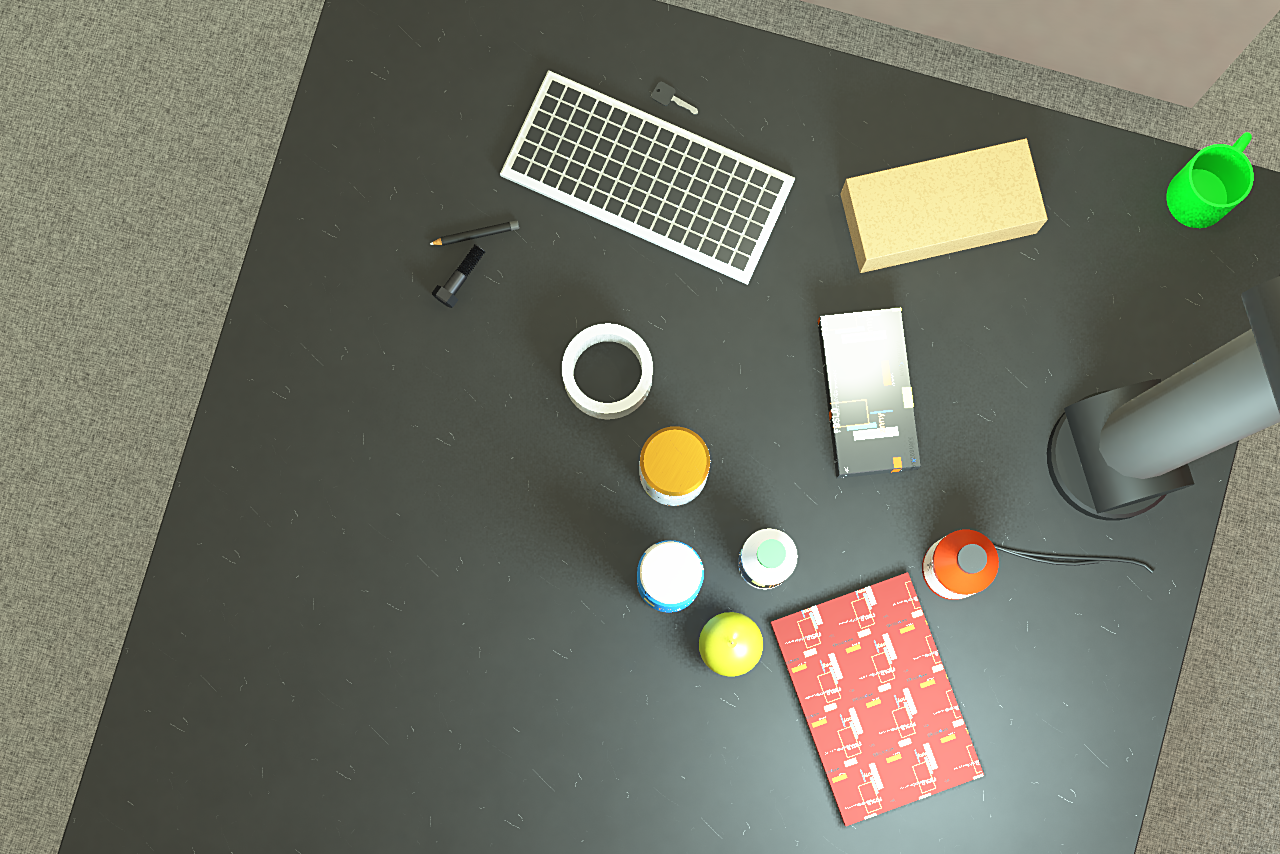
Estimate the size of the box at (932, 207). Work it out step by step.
Actual span ≈ 20.9 cm
Opposite edges: (849, 226), (1038, 184)
Span in pixels = sqrt((1038 - 849)^2 + (226 - 184)^2) = 194 px
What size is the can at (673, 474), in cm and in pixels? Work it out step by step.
Actual span ≈ 8.3 cm
Opposite edges: (672, 505), (676, 427)
Span in pixels = sqrt((676 - 672)^2 + (505 - 427)^2) = 78 px
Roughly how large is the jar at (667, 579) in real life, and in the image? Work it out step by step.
Actual span ≈ 7.6 cm
Opposite edges: (658, 610), (680, 542)
Span in pixels = sqrt((680 - 658)^2 + (610 - 542)^2) = 71 px
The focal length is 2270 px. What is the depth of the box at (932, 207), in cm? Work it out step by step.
Distance = focal length * actual span / span in pixels = 2270 * 20.9 / 194 = 244.6 cm
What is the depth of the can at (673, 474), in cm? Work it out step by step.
Distance = focal length * actual span / span in pixels = 2270 * 8.3 / 78 = 241.6 cm
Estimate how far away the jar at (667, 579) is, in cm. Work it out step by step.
Distance = focal length * actual span / span in pixels = 2270 * 7.6 / 71 = 243.0 cm
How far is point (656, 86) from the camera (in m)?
2.546
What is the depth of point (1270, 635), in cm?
337.9
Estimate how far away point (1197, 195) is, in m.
2.430
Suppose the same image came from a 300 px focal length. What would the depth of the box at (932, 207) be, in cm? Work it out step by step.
Distance = focal length * actual span / span in pixels = 300 * 20.9 / 194 = 32.3 cm
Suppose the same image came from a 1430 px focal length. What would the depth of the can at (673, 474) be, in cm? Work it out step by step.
Distance = focal length * actual span / span in pixels = 1430 * 8.3 / 78 = 152.2 cm
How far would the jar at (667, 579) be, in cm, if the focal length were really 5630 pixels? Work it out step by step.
Distance = focal length * actual span / span in pixels = 5630 * 7.6 / 71 = 602.6 cm
